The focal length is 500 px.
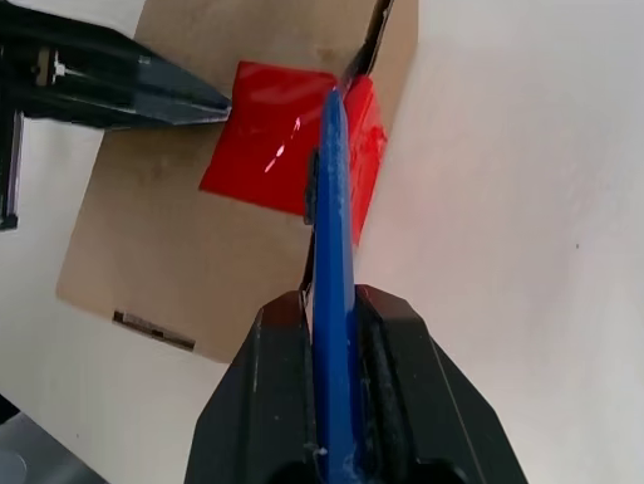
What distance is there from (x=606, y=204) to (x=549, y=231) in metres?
0.023

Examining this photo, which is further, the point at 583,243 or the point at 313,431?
the point at 583,243

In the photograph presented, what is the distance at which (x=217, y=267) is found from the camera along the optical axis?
0.512 ft

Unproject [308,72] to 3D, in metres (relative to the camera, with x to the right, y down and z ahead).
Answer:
(-0.005, -0.053, 0.156)

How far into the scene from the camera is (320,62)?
0.156m

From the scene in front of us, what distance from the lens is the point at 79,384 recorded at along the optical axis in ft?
0.805

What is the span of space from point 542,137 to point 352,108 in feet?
0.307

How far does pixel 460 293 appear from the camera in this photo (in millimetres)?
202

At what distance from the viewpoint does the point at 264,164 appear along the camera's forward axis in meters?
0.156

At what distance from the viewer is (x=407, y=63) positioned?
0.677 ft

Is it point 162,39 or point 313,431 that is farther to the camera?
point 162,39

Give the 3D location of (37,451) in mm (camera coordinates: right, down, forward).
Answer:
(-232, 171, 385)

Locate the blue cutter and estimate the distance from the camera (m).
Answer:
(335, 249), 0.084 m

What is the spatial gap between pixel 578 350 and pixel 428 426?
6.08 inches

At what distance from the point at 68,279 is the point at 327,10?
0.410 feet

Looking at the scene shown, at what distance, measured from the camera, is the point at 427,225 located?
209 millimetres

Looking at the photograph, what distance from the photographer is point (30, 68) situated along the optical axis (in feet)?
0.497
